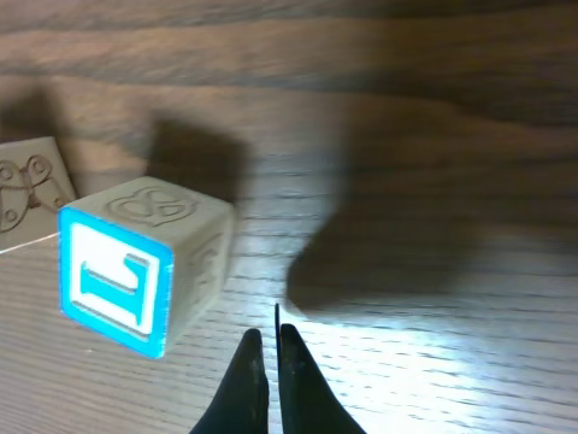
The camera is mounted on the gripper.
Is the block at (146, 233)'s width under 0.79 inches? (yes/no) no
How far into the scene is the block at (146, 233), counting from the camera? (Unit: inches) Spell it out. three inches
